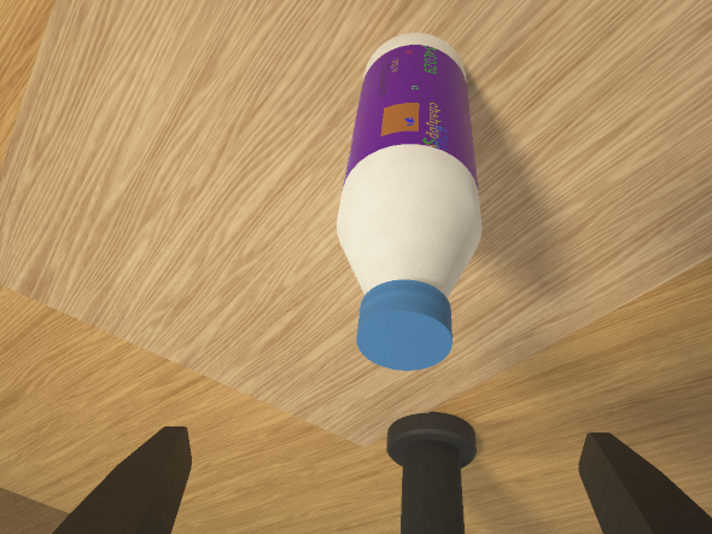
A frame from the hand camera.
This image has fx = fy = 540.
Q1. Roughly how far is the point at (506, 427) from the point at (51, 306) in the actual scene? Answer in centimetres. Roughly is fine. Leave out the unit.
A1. 43

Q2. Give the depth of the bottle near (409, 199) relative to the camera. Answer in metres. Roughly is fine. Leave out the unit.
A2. 0.18

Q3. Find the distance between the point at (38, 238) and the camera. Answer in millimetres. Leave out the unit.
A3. 405

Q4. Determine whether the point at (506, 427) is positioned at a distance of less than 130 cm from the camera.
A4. yes

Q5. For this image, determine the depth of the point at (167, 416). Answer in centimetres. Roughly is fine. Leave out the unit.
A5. 58

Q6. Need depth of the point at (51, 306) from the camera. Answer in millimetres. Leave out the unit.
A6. 461

